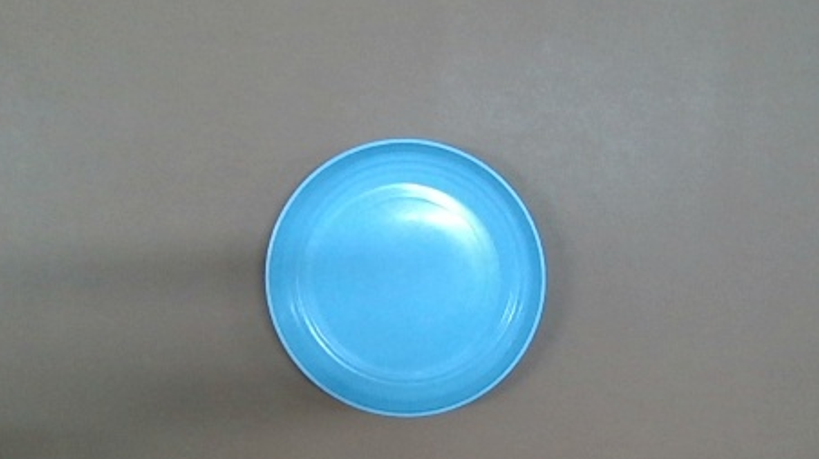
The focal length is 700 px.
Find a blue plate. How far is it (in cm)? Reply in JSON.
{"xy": [407, 271], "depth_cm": 51.2}
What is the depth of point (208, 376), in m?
0.528
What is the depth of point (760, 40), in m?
0.491
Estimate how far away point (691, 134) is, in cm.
50.2
